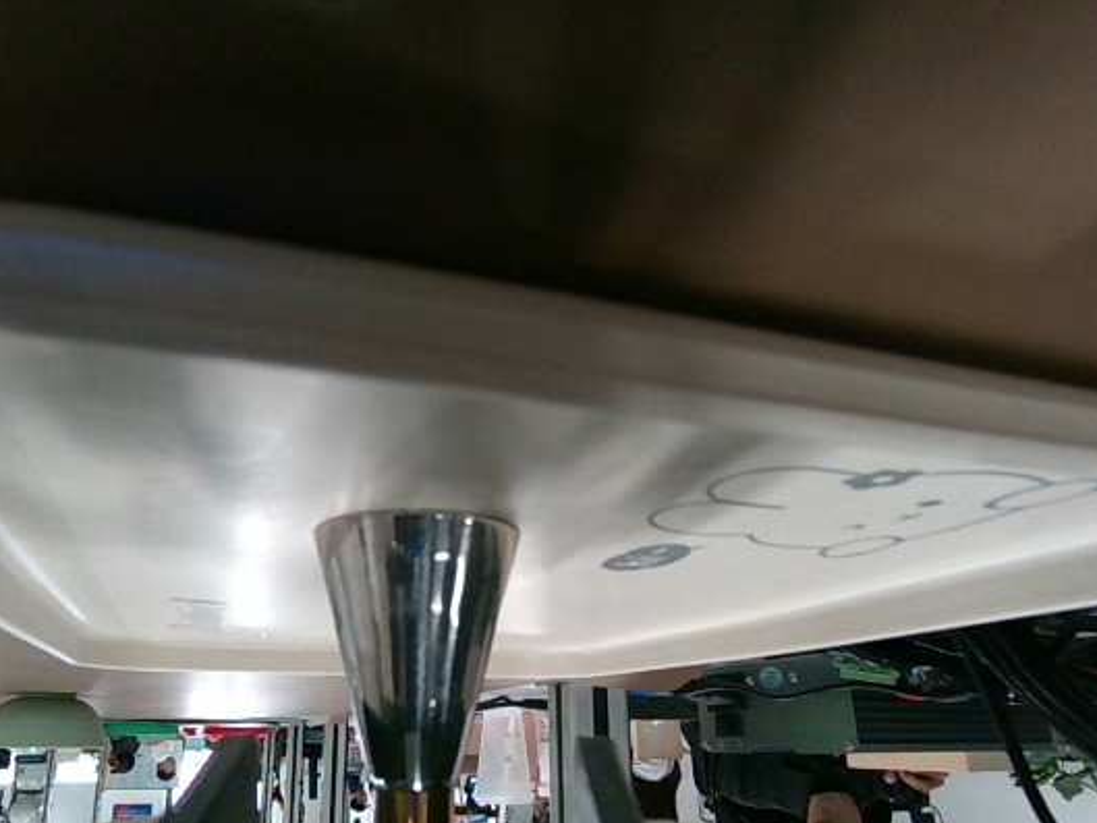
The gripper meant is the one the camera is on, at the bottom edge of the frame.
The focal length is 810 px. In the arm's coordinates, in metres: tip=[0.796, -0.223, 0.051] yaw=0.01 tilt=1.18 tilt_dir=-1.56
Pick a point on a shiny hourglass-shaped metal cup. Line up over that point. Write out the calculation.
Shiny hourglass-shaped metal cup: pixel (411, 616)
Going straight down, the gripper lands at: (413, 559)
Error right in the picture: about 0.001 m
Error up in the picture: about 0.033 m (measured parallel to the ground, though from here the point appears below the landing spot)
Picture right, in the arm's axes = (cos(yaw), sin(yaw)) = (cos(0.01), sin(0.01)) = (1.000, 0.010)
Picture up, in the arm's axes = (-sin(yaw), cos(yaw)) = (-0.010, 1.000)
Move = error right * picture right + error up * picture up = 0.001 * (1.000, 0.010) + 0.033 * (-0.010, 1.000) = (0.001, 0.033) m
Goal = tip + move = (0.796, -0.223) + (0.001, 0.033) = (0.797, -0.190) m
Length of the move = sqrt(0.001^2 + 0.033^2) = 0.033 m
Lined up to begin with (within 0.02 m)? 0.033 >= 0.02, so no
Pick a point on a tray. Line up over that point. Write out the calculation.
Tray: pixel (108, 409)
Going straight down, the gripper lands at: (413, 559)
Error right in the picture: about -0.030 m
Error up in the picture: about 0.087 m
Picture right, in the arm's axes = (cos(yaw), sin(yaw)) = (cos(0.01), sin(0.01)) = (1.000, 0.010)
Picture up, in the arm's axes = (-sin(yaw), cos(yaw)) = (-0.010, 1.000)
Move = error right * picture right + error up * picture up = -0.030 * (1.000, 0.010) + 0.087 * (-0.010, 1.000) = (-0.031, 0.087) m
Goal = tip + move = (0.796, -0.223) + (-0.031, 0.087) = (0.765, -0.136) m
Length of the move = sqrt((-0.031)^2 + 0.087^2) = 0.092 m
Lined up to begin with (within 0.02 m)? 0.092 >= 0.02, so no
